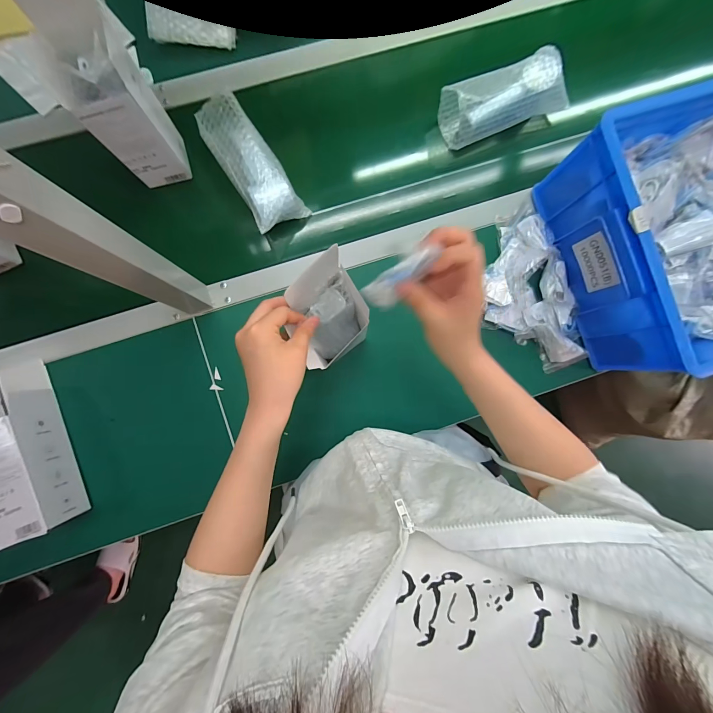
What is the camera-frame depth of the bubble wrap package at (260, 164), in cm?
49.8
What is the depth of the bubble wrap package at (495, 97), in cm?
53.0
